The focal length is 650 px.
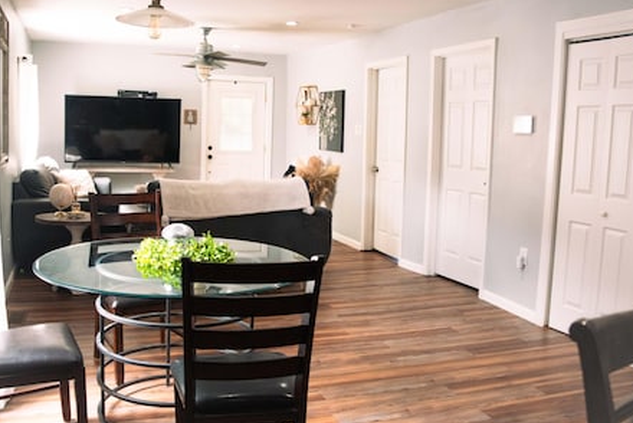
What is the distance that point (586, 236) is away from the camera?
444 cm

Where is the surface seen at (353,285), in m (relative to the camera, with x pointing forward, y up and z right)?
(5.70, -0.64, 0.31)

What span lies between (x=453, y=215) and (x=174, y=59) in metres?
5.05

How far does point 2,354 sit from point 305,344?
119 centimetres

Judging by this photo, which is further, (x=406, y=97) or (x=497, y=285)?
(x=406, y=97)

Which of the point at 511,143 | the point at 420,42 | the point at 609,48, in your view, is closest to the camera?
the point at 609,48

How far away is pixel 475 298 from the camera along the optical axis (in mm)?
5440

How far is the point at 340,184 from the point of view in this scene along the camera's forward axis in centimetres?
798

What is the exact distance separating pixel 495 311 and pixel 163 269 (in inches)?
130

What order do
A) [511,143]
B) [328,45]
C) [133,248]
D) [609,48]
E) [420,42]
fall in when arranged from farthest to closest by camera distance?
[328,45]
[420,42]
[511,143]
[609,48]
[133,248]

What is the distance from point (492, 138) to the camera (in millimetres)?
5250

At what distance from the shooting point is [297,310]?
211cm

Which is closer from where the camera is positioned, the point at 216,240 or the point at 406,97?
the point at 216,240

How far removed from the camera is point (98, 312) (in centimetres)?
298

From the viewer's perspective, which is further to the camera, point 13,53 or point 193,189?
point 13,53

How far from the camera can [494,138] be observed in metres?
5.24

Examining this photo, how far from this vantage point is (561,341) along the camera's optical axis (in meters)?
4.41

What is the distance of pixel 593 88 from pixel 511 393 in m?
2.10

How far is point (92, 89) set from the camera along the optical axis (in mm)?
8797

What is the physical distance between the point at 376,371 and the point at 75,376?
179cm

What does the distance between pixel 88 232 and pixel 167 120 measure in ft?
12.4

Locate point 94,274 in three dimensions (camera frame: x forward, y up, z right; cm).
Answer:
(261, -25, -90)

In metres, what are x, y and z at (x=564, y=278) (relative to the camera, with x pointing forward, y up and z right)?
(4.62, -0.46, 1.71)
